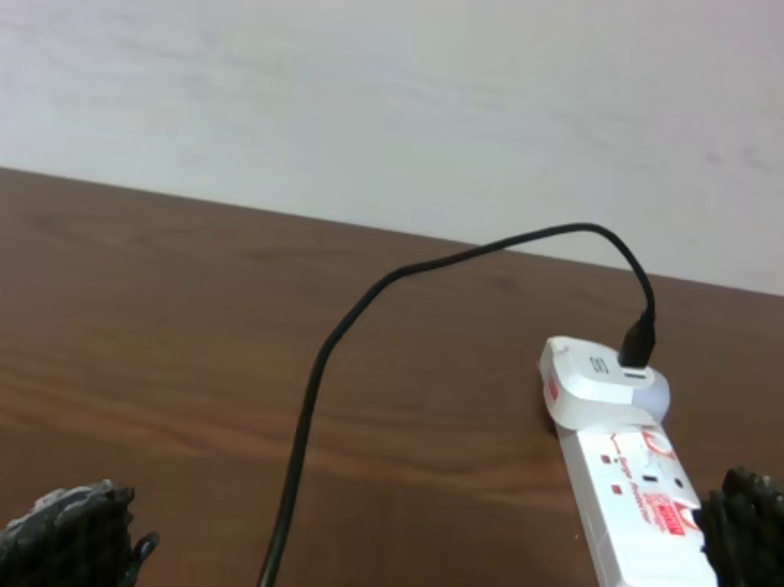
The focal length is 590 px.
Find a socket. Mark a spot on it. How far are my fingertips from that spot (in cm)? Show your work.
Where the fingertips would meet: at (404, 534), depth ≈ 9.5 cm
Socket: at (635, 494), depth ≈ 30.4 cm
Forward = object depth − fingertip depth = 30.4 − 9.5 = 20.9 cm
Right of the fingertips ≈ 12.1 cm
Down from the fingertips ≈ 5.7 cm
Total distance = √(forward² + right² + down²) = √(20.9² + 12.1² + 5.7²) = 24.8 cm
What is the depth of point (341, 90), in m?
0.553
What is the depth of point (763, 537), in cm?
8.3
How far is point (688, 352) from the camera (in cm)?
48.4
